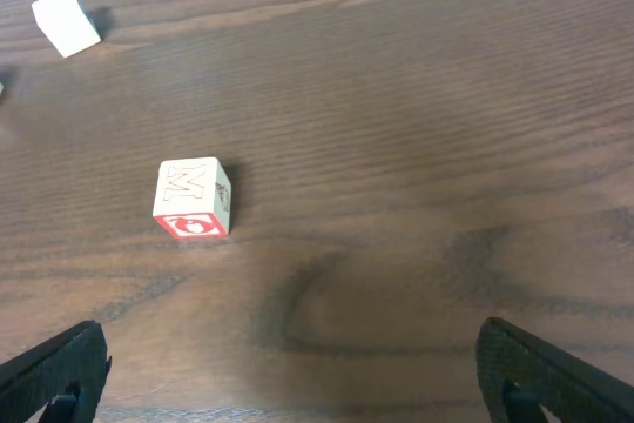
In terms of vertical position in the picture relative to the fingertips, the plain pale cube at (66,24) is further up.
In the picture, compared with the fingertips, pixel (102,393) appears lower.
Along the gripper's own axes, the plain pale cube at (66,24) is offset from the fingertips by 6 in to the left, 3 in up and 9 in forward.
